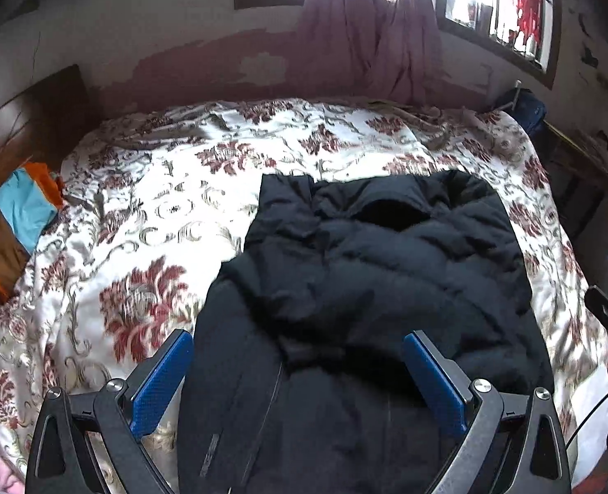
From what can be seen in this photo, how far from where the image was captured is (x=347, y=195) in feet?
1.42

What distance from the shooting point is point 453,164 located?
2.242ft

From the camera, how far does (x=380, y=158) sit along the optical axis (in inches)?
21.59

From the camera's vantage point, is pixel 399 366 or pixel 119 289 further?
pixel 119 289

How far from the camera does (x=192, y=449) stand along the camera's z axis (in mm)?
174

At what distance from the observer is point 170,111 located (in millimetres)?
823

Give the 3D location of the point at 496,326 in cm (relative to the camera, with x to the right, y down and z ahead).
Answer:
(23.1, 9.1, 22.4)

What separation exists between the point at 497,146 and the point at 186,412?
1277mm

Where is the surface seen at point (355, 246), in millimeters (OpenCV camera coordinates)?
(67, 0, 324)

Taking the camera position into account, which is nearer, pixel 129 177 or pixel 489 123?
pixel 129 177

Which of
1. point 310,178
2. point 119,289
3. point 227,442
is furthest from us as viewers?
point 310,178

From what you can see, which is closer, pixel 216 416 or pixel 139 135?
pixel 216 416

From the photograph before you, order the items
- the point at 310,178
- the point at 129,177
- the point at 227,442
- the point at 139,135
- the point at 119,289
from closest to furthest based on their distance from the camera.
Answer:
the point at 227,442 < the point at 119,289 < the point at 310,178 < the point at 129,177 < the point at 139,135

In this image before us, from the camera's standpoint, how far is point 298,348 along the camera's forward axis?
0.26 metres

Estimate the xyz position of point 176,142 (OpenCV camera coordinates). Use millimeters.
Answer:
(-445, -372, 748)

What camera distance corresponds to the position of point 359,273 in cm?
28.8

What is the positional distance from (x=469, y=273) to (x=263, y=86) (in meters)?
1.12

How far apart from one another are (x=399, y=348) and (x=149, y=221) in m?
0.43

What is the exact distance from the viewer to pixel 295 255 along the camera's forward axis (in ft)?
1.09

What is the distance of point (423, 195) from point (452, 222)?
0.233 ft

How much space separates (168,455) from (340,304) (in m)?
0.27

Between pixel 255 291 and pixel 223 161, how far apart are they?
0.36 metres

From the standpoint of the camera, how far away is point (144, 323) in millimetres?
263
